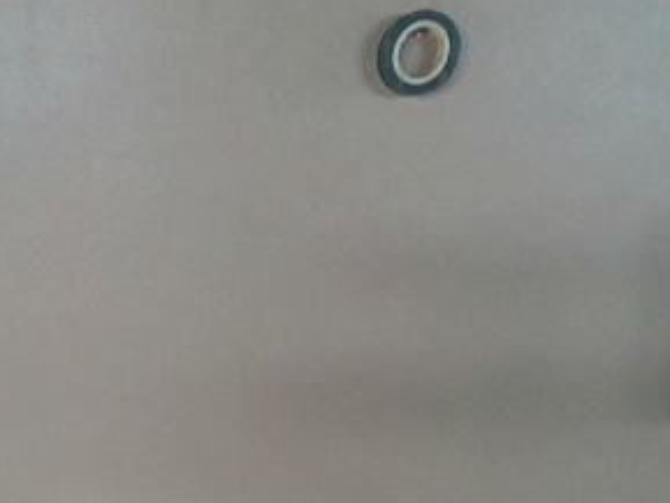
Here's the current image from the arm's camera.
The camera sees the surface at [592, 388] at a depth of 66.5 cm.
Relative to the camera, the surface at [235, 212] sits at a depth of 61.5 cm.
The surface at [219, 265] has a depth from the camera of 61.8 cm.
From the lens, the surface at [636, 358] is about 66.6 cm away.
